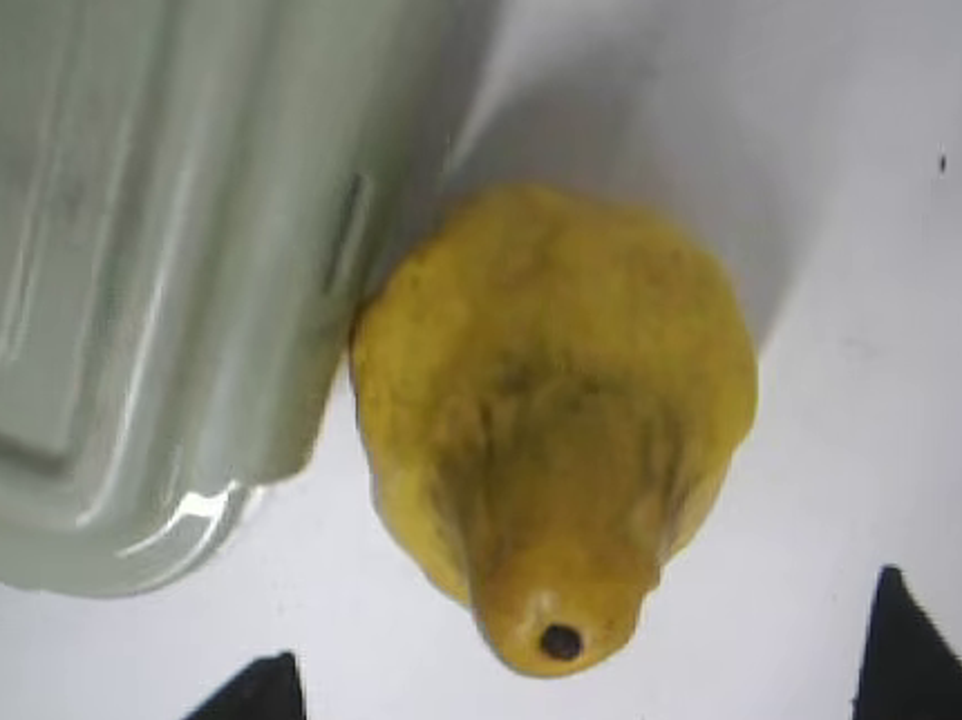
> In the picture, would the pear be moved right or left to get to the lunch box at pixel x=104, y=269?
left
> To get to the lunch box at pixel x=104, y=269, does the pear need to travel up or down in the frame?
up
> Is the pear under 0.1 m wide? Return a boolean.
true
